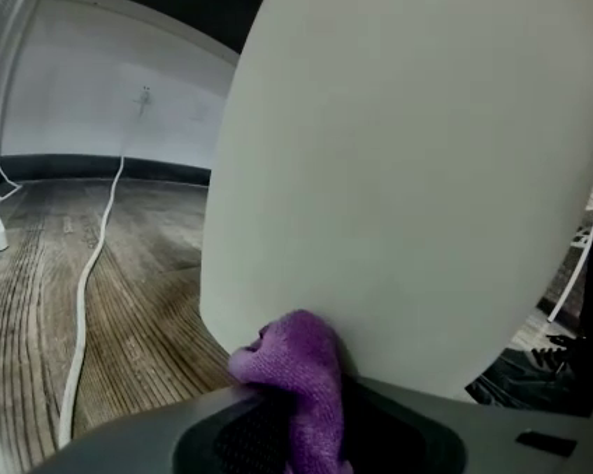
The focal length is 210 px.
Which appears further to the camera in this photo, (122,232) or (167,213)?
(167,213)

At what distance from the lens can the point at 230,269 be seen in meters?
0.154

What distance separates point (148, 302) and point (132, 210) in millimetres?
377

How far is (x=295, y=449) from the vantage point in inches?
2.62

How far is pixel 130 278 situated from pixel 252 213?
7.47 inches

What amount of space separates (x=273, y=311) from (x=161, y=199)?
66.2 centimetres

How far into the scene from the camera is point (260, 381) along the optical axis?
0.076 m

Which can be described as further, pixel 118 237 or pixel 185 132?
pixel 185 132

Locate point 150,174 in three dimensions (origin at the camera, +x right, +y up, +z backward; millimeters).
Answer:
(-677, 312, -898)

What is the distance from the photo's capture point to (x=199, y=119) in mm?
993

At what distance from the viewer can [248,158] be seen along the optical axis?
140 millimetres

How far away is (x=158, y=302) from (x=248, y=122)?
0.184 metres

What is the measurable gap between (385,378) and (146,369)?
158mm

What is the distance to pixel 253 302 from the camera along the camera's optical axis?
139 mm

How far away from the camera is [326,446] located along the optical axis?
0.208 feet

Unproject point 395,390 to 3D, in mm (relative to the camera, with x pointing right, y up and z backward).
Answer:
(40, -62, -66)

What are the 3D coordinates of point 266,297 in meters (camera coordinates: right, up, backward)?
(-0.020, -0.038, -0.132)

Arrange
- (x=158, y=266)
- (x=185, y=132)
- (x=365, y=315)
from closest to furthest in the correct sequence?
(x=365, y=315)
(x=158, y=266)
(x=185, y=132)

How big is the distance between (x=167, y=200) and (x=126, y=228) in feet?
1.002

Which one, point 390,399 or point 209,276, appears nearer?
point 390,399

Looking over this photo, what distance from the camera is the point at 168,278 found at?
23.5 centimetres

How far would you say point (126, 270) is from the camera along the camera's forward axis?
224 mm

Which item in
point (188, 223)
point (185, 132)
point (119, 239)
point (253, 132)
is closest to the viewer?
point (253, 132)
